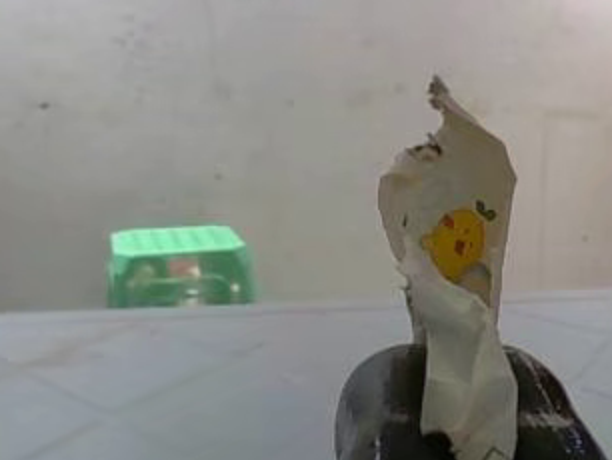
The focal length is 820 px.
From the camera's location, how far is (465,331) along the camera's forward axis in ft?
0.26

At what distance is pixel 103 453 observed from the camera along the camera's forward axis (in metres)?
0.47

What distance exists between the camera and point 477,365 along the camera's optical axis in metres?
0.07

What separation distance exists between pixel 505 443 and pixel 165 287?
1.51 metres

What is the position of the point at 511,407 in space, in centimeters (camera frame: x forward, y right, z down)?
(7.1, 1.8, 1.6)

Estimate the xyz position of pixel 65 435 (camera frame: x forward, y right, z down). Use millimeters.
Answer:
(493, -144, 124)

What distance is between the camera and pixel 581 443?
0.07 m

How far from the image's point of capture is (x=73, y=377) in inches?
23.21

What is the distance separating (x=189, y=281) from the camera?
5.081 ft

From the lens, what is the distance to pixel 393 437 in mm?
67

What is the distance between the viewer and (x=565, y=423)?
7.1 centimetres

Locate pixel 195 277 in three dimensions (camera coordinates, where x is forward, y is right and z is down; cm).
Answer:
(155.0, -20.6, 9.1)

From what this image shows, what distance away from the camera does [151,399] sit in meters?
0.54
